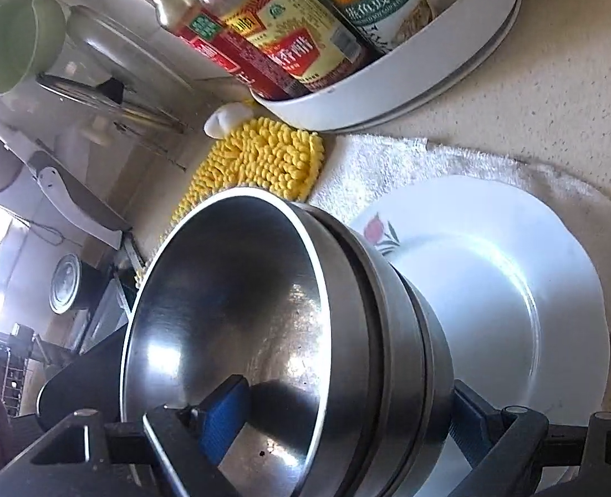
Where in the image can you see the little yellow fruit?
I'd need a view that shows the little yellow fruit, and this one doesn't.
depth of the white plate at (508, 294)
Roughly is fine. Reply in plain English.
The camera is 7 inches from the white plate at (508, 294).
